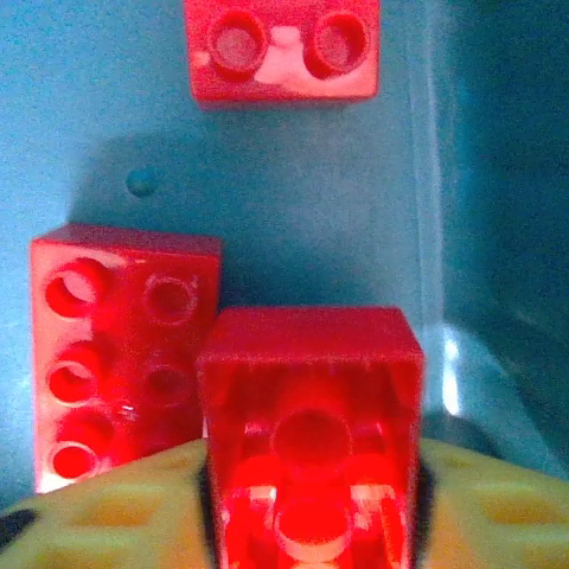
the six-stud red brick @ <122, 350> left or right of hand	left
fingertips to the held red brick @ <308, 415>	2.9 cm
